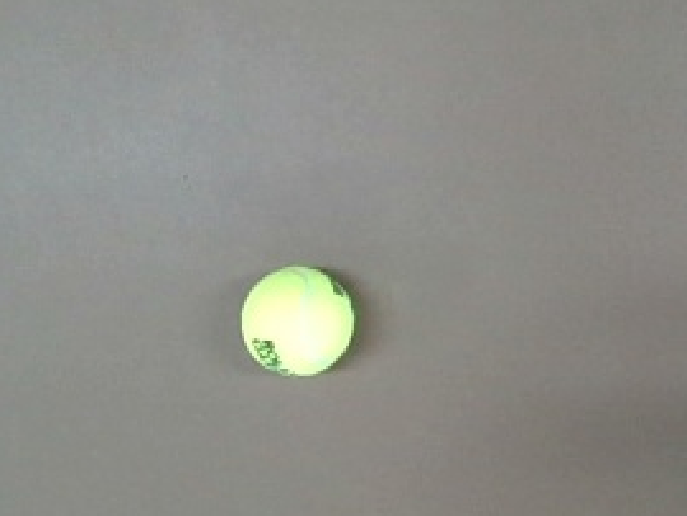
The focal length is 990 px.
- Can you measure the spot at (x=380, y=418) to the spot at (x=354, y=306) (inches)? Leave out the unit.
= 3.0
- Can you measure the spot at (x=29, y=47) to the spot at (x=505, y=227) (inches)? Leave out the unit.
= 12.9
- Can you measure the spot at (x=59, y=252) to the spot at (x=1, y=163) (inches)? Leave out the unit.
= 2.7
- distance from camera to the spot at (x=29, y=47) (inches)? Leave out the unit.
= 26.2
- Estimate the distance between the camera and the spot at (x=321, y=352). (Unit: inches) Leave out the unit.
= 23.8
